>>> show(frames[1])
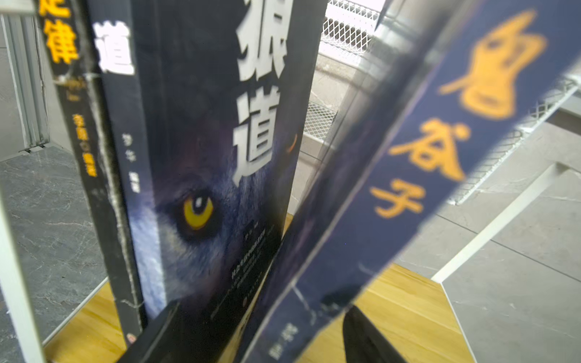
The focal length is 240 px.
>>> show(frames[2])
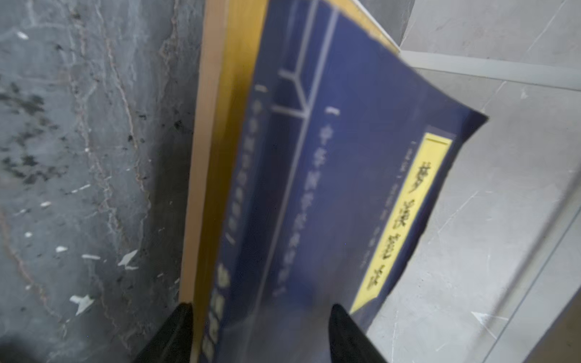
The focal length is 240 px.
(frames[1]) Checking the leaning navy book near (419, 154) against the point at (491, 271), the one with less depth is the leaning navy book near (419, 154).
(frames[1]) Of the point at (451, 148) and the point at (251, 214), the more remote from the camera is the point at (251, 214).
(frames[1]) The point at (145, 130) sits 0.06 m from the camera.
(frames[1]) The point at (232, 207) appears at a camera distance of 0.12 m.
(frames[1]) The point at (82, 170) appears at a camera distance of 0.07 m.
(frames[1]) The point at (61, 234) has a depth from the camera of 0.36 m.
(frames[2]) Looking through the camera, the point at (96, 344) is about 0.12 m away.
